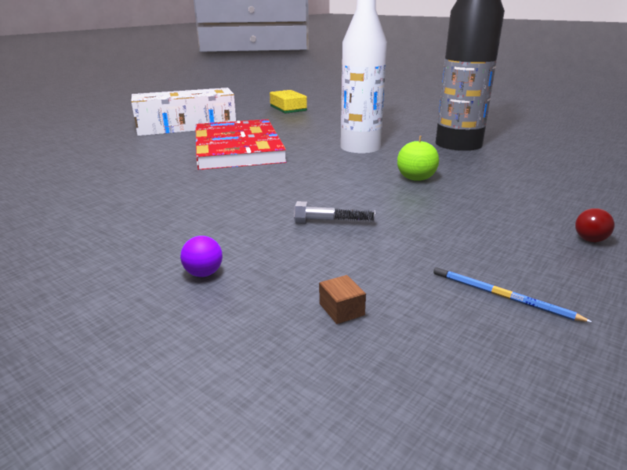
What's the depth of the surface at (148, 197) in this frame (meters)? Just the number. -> 0.688
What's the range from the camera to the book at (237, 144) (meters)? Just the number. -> 0.838
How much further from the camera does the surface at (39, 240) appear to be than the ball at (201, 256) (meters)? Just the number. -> 0.099
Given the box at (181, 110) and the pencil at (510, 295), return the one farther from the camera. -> box
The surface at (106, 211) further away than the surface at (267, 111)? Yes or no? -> no
